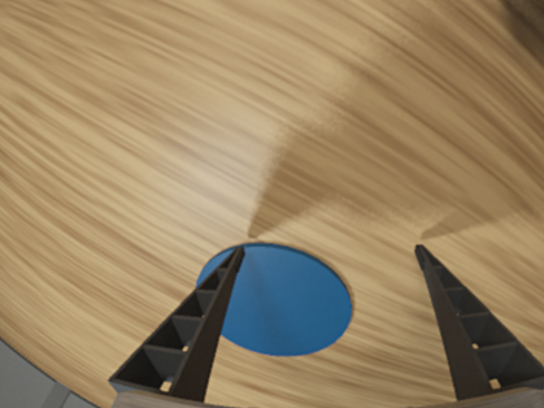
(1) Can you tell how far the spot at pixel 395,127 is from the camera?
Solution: About 12.6 cm from the camera.
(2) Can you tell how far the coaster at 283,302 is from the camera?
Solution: About 17.8 cm from the camera.
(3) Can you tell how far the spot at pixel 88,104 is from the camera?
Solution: About 14.6 cm from the camera.
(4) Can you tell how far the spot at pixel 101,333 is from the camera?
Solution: About 24.8 cm from the camera.
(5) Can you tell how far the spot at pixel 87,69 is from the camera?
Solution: About 13.7 cm from the camera.
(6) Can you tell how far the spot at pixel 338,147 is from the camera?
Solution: About 13.5 cm from the camera.
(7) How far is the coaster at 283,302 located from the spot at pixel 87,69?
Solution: Roughly 16.7 cm in a straight line.
